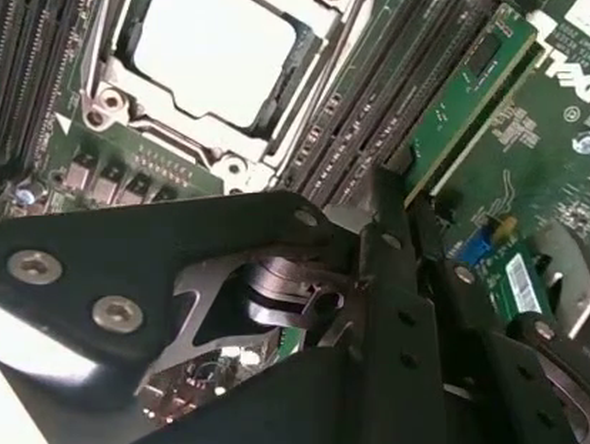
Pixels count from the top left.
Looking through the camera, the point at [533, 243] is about 17.5 cm away.
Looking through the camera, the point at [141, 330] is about 7.7 cm away.
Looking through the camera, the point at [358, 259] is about 12.2 cm away.
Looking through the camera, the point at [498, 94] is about 15.4 cm away.
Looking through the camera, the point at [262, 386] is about 7.9 cm away.
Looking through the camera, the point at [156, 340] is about 7.6 cm away.
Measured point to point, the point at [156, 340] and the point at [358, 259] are 5.6 cm apart.
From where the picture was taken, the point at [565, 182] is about 19.1 cm away.
